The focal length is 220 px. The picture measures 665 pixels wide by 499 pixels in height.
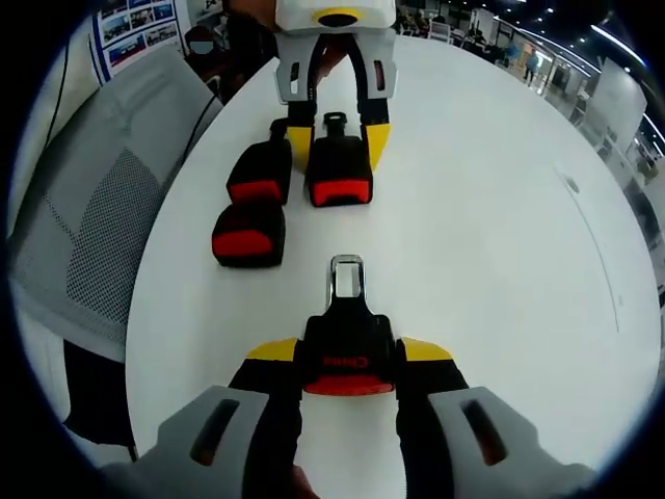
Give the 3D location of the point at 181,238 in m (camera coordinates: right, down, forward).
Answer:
(-0.155, -0.010, 0.177)

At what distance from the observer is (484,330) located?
0.131m

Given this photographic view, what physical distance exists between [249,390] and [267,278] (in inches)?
3.94

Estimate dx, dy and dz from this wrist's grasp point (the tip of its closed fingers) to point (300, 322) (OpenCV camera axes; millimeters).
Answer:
(-29, -12, 15)

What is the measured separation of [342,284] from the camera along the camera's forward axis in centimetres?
14.7

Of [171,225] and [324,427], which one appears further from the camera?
[171,225]

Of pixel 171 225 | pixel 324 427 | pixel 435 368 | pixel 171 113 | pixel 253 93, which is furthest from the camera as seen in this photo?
pixel 253 93

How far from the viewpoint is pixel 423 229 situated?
0.578 ft

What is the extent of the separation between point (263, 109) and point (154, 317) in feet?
1.122

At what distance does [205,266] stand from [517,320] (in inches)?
10.51

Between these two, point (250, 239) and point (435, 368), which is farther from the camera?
point (250, 239)

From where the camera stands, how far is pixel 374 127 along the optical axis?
0.537 ft

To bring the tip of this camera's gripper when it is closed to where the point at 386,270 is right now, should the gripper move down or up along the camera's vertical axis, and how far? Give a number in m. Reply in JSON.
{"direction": "up", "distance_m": 0.046}

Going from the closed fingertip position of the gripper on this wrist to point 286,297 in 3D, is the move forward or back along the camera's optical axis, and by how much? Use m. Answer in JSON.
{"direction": "forward", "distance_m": 0.023}

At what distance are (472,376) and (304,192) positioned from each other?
206mm

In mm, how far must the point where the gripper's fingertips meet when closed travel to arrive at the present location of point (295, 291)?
53

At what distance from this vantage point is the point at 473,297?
0.144m

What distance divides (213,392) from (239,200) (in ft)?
0.475

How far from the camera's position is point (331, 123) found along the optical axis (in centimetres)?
23.9

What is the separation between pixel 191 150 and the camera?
0.277 m

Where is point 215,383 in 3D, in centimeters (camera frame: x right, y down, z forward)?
(-8.6, 9.4, 11.6)

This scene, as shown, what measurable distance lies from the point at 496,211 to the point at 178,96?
0.490 meters

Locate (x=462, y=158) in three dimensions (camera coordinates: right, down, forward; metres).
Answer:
(0.157, -0.114, 0.231)

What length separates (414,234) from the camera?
0.173 metres

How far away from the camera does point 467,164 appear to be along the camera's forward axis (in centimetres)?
22.4

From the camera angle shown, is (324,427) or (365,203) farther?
(365,203)

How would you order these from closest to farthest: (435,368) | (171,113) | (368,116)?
(435,368)
(368,116)
(171,113)
